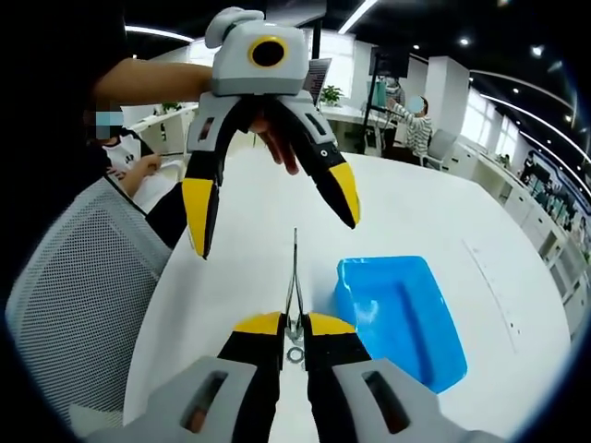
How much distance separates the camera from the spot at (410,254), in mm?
Approximately 292 mm.
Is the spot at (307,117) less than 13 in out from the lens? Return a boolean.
True
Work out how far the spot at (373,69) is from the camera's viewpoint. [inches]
The depth is 50.3 in.
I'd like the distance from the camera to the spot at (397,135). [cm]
I'd estimate 187.6 cm.
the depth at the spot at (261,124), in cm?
About 17.7 cm.
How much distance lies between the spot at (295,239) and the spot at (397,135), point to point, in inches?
Just about 88.2 in.
